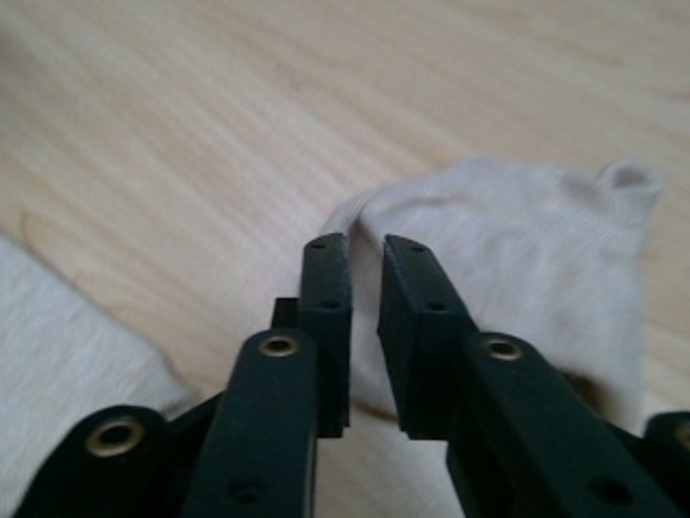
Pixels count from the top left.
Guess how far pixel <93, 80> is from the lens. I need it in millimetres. around 178 millimetres
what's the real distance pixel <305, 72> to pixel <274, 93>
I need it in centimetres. around 1.8 centimetres
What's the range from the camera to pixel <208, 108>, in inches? around 6.9 inches
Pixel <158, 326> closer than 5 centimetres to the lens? nope
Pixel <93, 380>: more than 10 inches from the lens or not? nope
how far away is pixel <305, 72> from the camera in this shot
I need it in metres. around 0.191 metres
